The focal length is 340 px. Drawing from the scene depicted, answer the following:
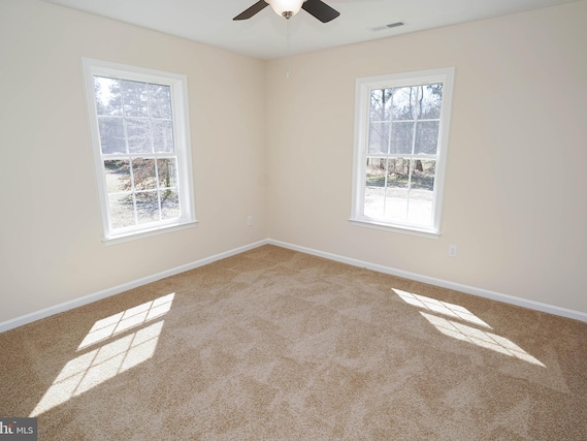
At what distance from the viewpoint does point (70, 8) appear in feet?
8.81

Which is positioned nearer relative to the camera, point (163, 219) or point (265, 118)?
point (163, 219)

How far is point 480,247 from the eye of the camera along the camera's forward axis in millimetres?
3222

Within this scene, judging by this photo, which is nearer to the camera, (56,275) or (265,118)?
(56,275)

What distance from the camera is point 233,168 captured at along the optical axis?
169 inches

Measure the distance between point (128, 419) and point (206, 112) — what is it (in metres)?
3.09

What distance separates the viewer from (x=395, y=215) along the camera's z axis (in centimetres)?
379

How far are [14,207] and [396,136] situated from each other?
3516mm

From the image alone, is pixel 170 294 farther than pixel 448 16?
Yes

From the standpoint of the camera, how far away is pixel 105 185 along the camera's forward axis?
10.3ft

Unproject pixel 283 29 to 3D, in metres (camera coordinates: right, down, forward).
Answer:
(-0.10, -1.80, 3.16)

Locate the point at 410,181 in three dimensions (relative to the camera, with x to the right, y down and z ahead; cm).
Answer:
(126, -42, 361)

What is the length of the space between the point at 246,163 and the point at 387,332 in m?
2.80

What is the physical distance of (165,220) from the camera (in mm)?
3744

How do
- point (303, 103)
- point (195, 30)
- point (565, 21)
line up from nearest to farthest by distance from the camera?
point (565, 21) → point (195, 30) → point (303, 103)

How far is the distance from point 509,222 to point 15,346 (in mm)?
4115

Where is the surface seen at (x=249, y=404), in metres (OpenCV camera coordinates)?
(-0.25, 1.06, 1.93)

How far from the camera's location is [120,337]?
259 centimetres

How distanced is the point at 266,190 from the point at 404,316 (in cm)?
268

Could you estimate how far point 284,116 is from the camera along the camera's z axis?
4415 mm

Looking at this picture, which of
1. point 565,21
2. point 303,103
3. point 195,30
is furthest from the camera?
point 303,103

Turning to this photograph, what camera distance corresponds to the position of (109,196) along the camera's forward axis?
10.5 ft

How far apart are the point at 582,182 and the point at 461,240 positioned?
1042 mm
